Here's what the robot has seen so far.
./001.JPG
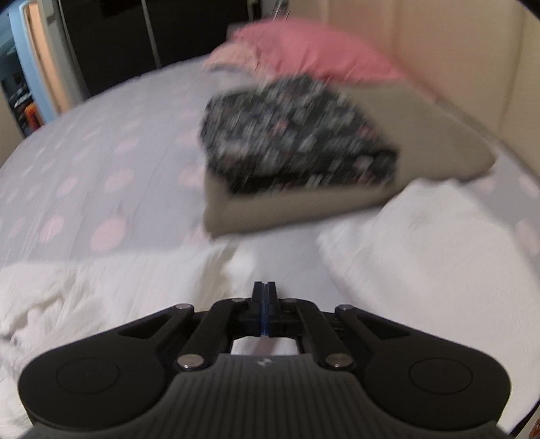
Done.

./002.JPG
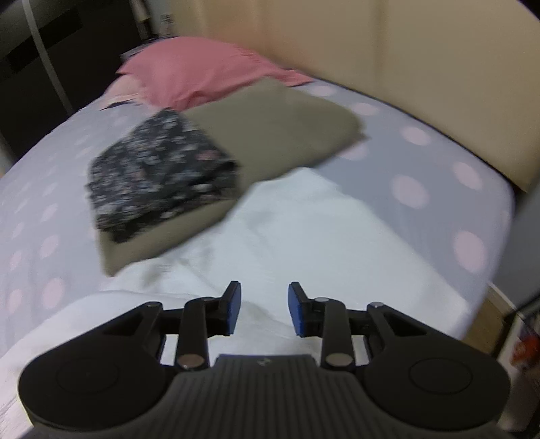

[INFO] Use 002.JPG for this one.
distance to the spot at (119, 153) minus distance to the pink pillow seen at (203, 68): -190 mm
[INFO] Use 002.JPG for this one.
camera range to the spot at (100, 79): 1489 mm
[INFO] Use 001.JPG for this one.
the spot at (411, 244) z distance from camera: 246 mm
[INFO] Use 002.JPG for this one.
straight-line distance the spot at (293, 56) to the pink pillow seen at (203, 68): 311 mm
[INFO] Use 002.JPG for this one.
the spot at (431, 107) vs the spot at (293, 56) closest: the spot at (431, 107)
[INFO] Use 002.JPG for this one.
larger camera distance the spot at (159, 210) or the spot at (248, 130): the spot at (248, 130)
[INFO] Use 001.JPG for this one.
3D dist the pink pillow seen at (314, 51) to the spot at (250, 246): 554 mm
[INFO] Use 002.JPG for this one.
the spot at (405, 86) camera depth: 476 mm
